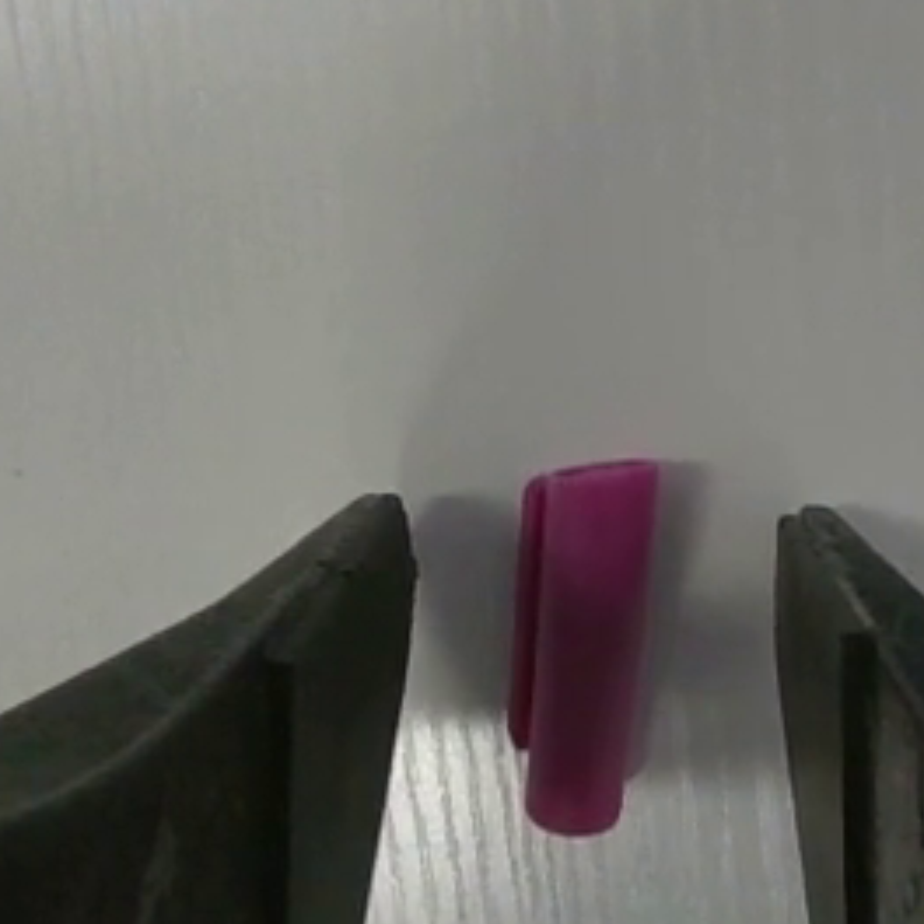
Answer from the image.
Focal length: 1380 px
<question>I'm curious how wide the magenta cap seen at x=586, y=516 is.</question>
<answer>Looks like 1.4 cm.</answer>
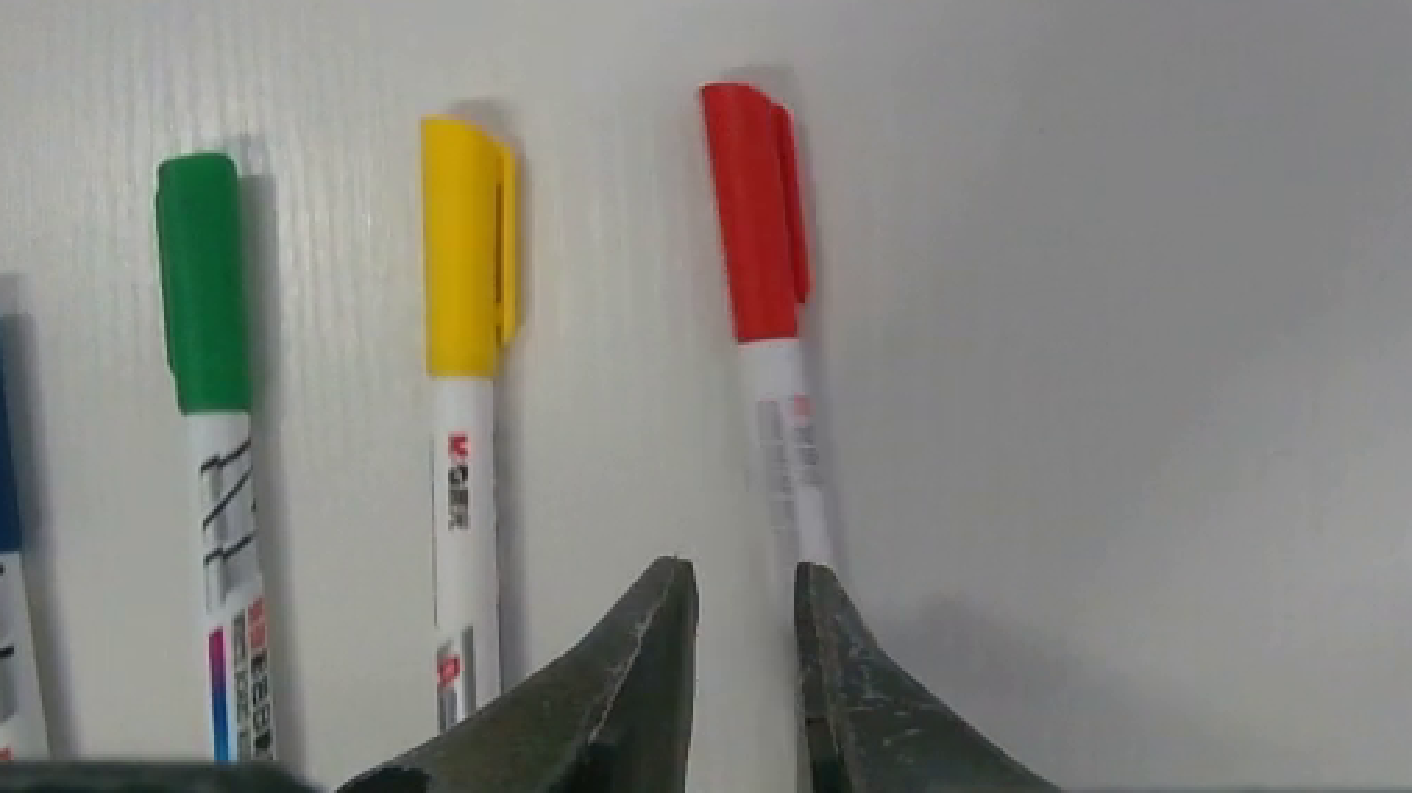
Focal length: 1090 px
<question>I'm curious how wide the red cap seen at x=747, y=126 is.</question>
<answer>Looks like 1.4 cm.</answer>
